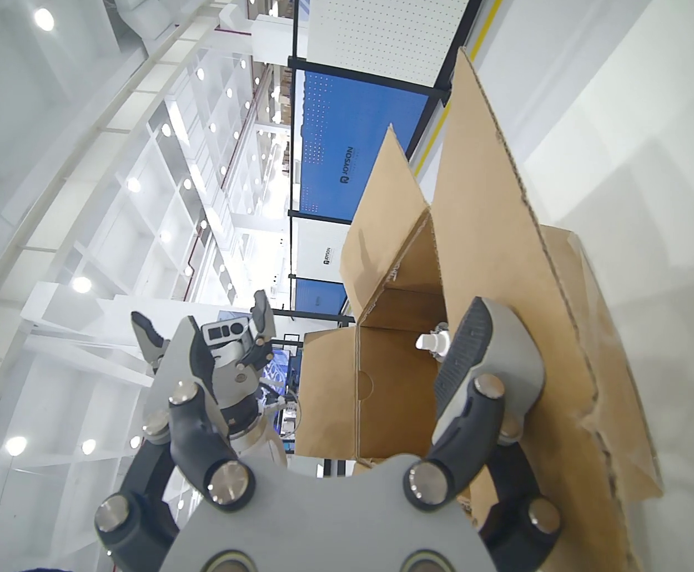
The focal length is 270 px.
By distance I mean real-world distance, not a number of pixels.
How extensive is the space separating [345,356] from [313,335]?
3.46 inches

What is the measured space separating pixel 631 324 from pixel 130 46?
607.5cm

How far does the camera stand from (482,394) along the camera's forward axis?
0.073 metres

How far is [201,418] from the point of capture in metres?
0.069

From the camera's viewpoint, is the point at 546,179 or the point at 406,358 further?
the point at 406,358

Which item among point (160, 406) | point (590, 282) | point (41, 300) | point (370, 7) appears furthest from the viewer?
point (41, 300)

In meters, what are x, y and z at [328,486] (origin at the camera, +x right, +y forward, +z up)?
(-0.004, 0.058, -0.045)

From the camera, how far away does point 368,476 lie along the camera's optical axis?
6.1 centimetres

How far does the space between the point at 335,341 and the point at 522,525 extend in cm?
45.6

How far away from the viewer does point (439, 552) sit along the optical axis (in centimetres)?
4.7

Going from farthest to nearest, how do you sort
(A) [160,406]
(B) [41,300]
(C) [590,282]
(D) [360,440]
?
(B) [41,300] → (D) [360,440] → (C) [590,282] → (A) [160,406]

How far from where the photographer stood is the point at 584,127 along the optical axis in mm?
263

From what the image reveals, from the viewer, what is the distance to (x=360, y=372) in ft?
1.505

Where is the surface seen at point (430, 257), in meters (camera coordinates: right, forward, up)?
(0.094, 0.311, 0.029)

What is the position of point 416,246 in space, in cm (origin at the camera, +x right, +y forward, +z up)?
(7.4, 29.6, 4.0)

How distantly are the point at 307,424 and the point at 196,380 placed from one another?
0.445 m

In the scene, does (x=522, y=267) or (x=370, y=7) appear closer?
(x=522, y=267)

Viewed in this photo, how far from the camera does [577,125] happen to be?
27.3 cm

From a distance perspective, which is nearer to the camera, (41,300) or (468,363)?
(468,363)

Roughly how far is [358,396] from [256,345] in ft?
0.778

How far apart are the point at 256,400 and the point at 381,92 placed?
2285 millimetres

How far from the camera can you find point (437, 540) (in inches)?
1.93

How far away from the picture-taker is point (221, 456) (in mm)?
61
